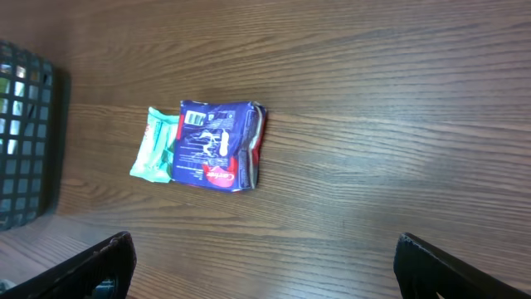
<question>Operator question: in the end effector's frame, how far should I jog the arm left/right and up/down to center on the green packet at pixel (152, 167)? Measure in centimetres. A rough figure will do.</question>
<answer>19 centimetres to the left / 14 centimetres down</answer>
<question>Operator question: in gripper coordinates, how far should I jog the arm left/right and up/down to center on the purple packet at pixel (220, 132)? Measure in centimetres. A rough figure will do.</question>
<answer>6 centimetres to the left / 6 centimetres down</answer>
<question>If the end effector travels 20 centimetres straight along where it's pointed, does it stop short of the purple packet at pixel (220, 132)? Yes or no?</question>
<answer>Yes</answer>
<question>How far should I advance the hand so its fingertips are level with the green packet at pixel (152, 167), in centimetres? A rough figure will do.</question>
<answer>32 centimetres</answer>
